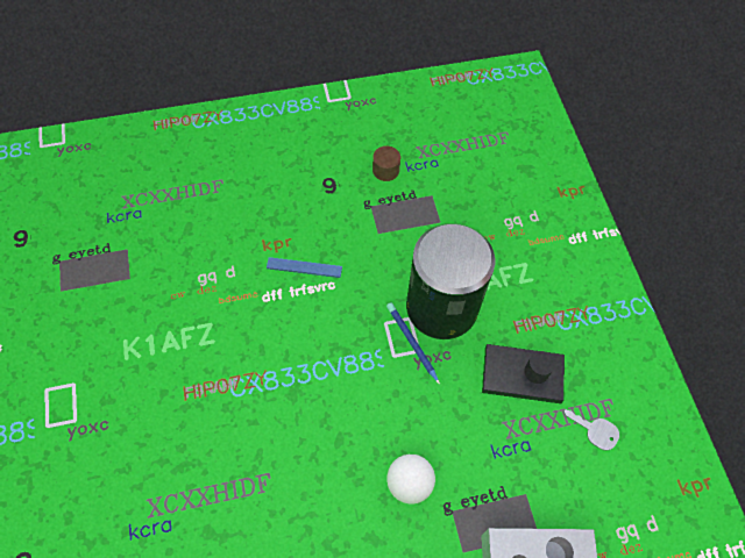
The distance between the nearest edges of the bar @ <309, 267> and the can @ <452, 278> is 0.073 m.
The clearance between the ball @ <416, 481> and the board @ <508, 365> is 0.093 m.
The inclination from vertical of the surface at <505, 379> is 90°.
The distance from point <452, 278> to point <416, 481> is 0.179 m.
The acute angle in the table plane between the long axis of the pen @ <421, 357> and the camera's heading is 32°.
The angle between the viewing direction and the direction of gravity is 28°.
